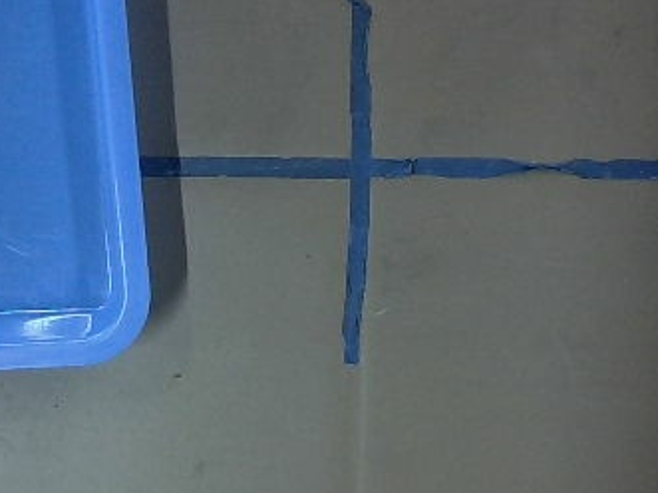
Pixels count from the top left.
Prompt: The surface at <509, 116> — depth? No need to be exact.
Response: Looks like 47 cm.

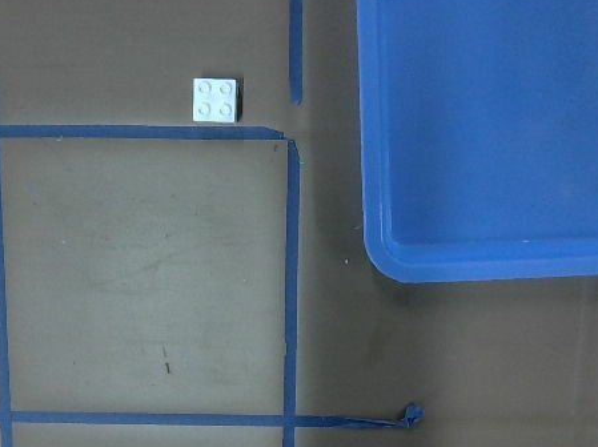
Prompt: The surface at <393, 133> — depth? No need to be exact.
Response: Looks like 49 cm.

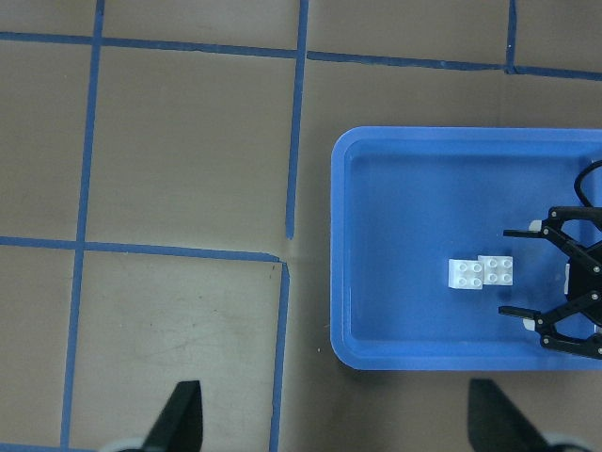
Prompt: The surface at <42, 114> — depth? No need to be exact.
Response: Looks like 51 cm.

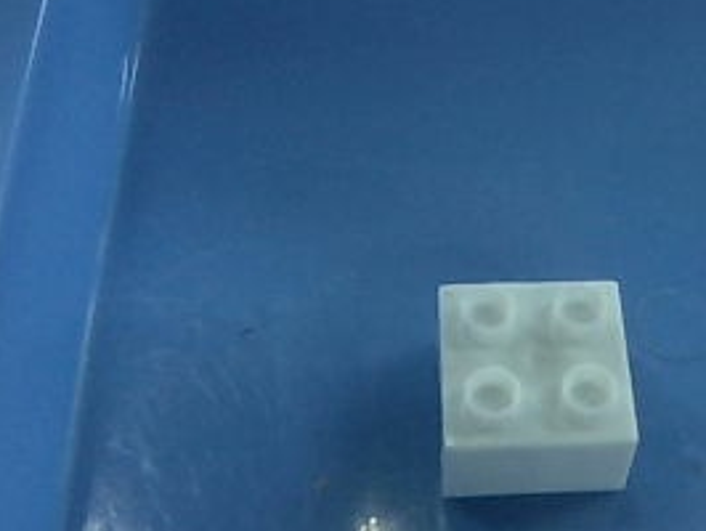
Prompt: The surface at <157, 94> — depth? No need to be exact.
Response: Looks like 27 cm.

